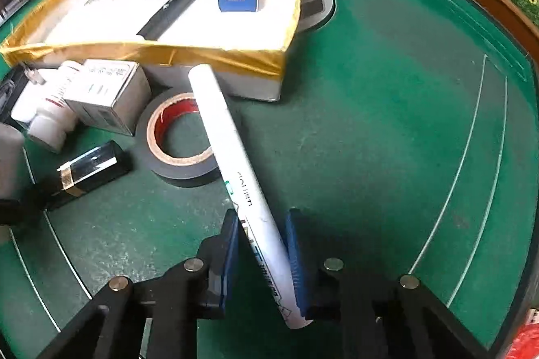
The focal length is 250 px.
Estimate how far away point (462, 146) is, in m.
0.15
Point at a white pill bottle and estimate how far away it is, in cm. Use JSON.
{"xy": [55, 120], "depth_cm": 11.6}
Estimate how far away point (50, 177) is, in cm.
11.3
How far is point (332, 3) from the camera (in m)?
0.21
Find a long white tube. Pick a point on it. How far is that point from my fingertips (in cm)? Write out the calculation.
Where the fingertips would meet: pixel (265, 219), depth ~ 12.9 cm
Long white tube: pixel (238, 175), depth ~ 11.1 cm
Ahead = object depth - fingertip depth = 11.1 - 12.9 = -1.8 cm
Right of the fingertips ~ -1.2 cm
Down from the fingertips ~ -2.5 cm
Straight-line distance = sqrt(ahead**2 + right**2 + down**2) = sqrt((-1.8)**2 + (-1.2)**2 + (-2.5)**2) = 3.3 cm
